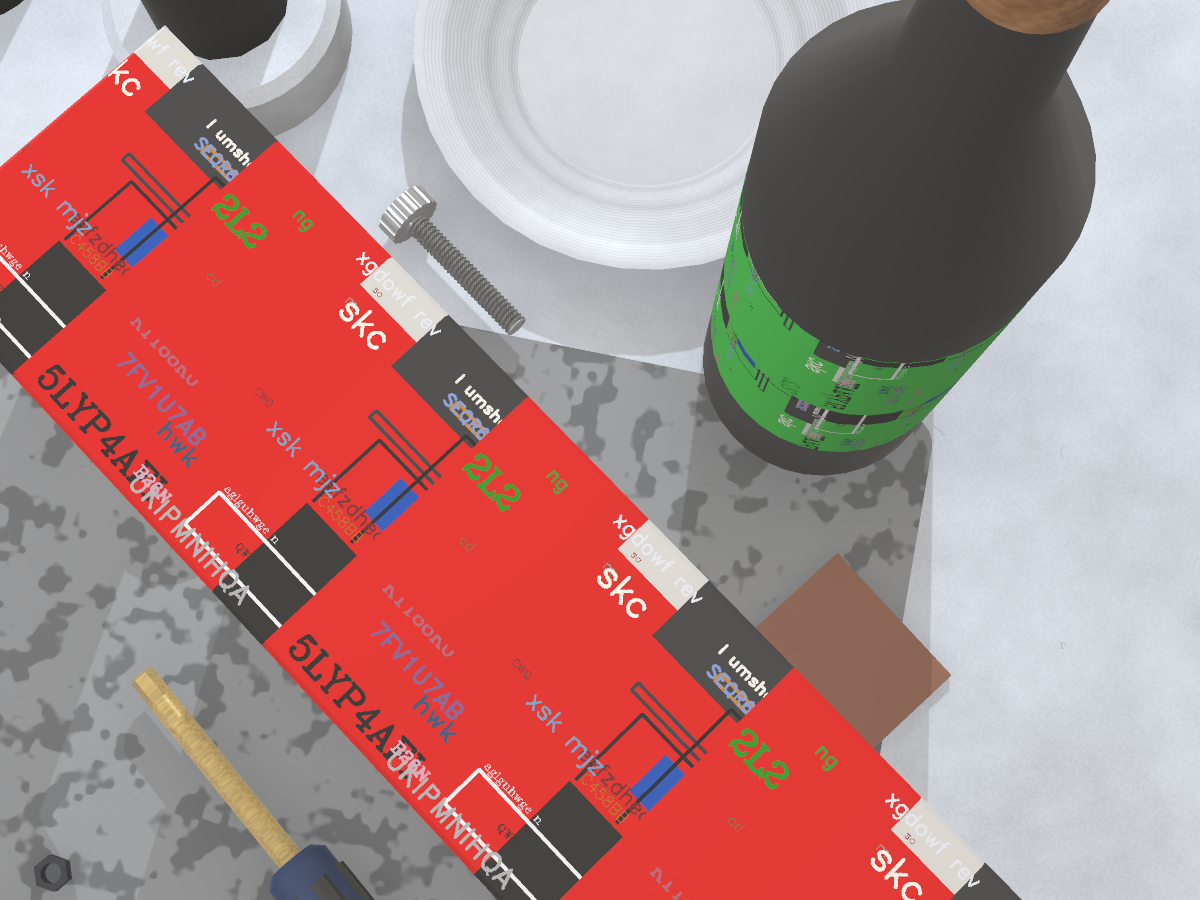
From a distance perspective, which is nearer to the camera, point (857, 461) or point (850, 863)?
point (850, 863)

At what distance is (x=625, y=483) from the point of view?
1.854ft

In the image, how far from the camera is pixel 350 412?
27.2 centimetres

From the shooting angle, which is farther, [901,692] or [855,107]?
[901,692]

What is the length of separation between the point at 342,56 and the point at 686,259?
0.134 meters

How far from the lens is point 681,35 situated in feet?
1.939

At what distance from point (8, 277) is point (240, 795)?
28.7 centimetres

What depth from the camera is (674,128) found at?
585 millimetres

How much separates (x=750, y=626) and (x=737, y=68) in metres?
0.359

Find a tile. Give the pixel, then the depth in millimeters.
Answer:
(854,650), 552 millimeters

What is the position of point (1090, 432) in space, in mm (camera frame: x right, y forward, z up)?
(159, 570, 6)

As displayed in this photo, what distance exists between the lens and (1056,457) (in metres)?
0.568

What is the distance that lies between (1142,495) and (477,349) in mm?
352

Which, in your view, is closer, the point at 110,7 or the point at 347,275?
the point at 347,275

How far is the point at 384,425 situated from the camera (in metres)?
0.271

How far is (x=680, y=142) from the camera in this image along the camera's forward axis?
22.98 inches

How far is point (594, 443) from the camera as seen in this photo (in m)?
0.568

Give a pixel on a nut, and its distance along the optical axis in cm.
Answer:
(42, 875), 53.7 cm

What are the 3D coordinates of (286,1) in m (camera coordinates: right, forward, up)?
(-0.100, 0.558, 0.143)
